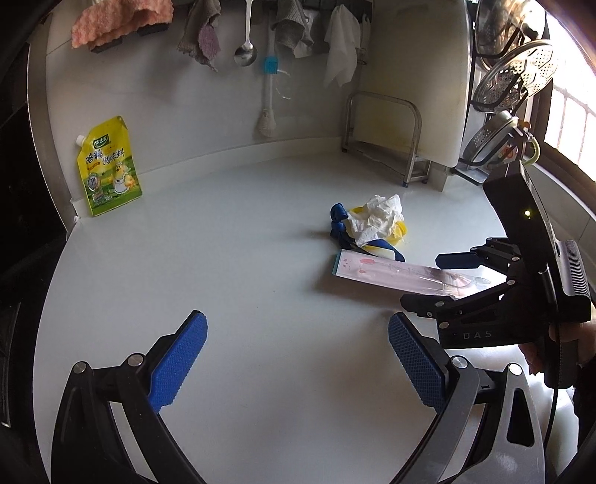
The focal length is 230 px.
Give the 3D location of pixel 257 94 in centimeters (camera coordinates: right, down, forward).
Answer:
(-8.3, -31.6, 38.2)

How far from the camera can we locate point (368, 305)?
0.207 metres

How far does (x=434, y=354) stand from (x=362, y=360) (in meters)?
0.106

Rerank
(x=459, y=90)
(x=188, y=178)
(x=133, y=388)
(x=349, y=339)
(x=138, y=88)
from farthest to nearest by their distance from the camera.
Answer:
(x=188, y=178) → (x=138, y=88) → (x=459, y=90) → (x=349, y=339) → (x=133, y=388)

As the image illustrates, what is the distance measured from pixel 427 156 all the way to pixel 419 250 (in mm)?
198

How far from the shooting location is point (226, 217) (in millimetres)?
311

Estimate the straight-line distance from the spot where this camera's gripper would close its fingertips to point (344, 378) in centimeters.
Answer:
7.8

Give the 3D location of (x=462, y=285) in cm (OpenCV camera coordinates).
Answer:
(17.7, 3.9, 19.9)

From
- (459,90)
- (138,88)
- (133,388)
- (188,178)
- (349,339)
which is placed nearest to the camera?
(133,388)

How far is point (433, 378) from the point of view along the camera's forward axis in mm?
62

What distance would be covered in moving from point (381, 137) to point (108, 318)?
552 mm

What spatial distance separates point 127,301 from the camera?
195 millimetres

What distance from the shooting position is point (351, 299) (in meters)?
0.212

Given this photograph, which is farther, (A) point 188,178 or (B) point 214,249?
(A) point 188,178

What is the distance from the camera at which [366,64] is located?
38.6 centimetres

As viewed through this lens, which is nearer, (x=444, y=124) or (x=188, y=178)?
(x=444, y=124)

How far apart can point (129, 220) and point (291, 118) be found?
39.0cm

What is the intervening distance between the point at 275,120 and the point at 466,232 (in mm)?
435

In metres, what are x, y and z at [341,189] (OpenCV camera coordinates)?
(0.073, -0.103, 0.381)

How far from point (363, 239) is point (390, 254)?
0.037m

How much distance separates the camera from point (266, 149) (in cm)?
46.7

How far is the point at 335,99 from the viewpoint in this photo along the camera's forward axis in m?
0.453

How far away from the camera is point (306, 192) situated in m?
0.368

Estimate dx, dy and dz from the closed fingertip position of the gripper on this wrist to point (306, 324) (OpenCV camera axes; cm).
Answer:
(0.7, 3.1, 6.2)

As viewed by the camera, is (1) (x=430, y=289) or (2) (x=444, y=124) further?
(2) (x=444, y=124)

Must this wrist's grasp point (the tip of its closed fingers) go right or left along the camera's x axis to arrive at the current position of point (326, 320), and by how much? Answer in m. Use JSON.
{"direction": "right", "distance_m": 0.025}

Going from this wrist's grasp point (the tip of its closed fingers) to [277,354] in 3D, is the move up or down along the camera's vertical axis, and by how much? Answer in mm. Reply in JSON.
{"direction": "down", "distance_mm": 50}
